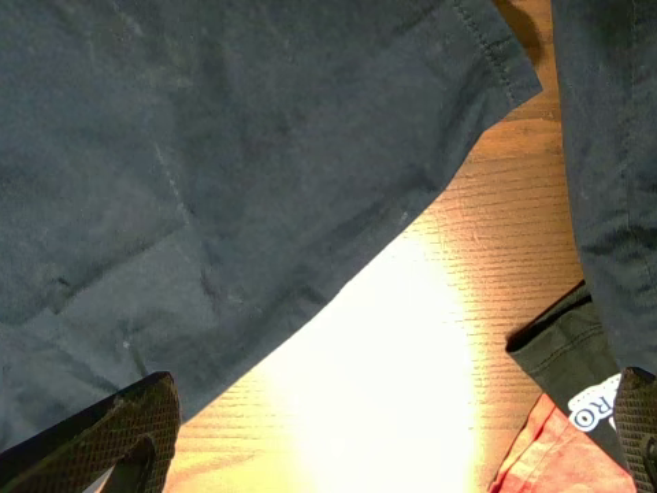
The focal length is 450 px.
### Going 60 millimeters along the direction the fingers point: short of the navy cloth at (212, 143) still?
Yes

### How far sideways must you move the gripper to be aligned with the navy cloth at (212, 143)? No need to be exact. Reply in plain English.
Should be 84 millimeters to the left.

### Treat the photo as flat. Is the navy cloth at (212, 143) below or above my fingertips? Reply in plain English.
In the photo, the navy cloth at (212, 143) is above the fingertips.

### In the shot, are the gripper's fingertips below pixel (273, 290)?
Yes.

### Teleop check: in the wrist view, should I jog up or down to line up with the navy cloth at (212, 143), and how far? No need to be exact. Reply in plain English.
Estimate: 29 millimeters up.

